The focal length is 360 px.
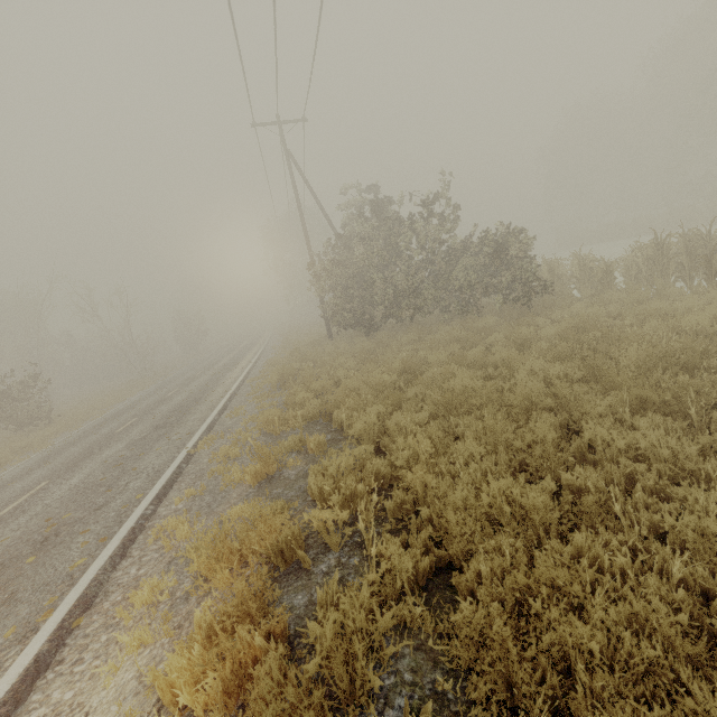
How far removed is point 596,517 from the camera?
10.8 ft

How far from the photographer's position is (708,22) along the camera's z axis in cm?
2525

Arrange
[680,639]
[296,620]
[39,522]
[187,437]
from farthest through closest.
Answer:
[187,437]
[39,522]
[296,620]
[680,639]

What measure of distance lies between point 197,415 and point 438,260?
10.5m

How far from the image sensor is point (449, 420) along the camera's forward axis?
6070mm

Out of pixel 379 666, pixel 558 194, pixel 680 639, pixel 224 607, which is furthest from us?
pixel 558 194

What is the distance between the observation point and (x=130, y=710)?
282 centimetres

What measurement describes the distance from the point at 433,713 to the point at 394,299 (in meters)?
13.6

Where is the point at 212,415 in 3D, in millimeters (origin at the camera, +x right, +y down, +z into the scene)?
(-4597, 1779, 11273)

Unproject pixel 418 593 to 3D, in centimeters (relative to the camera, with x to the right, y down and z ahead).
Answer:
(56, 218, 333)

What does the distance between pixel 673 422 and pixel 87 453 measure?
13.5 m

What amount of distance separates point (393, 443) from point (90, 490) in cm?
652

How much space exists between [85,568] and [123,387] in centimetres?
2908

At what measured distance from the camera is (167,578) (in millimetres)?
4375

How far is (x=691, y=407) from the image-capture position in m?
4.31

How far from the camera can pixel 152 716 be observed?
2.80 metres

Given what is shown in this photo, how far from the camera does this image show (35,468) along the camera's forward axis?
10.7 metres

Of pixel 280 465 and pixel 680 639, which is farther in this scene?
pixel 280 465

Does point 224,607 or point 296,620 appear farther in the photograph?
point 296,620

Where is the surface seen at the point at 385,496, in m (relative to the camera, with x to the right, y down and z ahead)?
(0.38, 1.91, 4.95)

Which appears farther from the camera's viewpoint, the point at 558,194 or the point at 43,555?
the point at 558,194
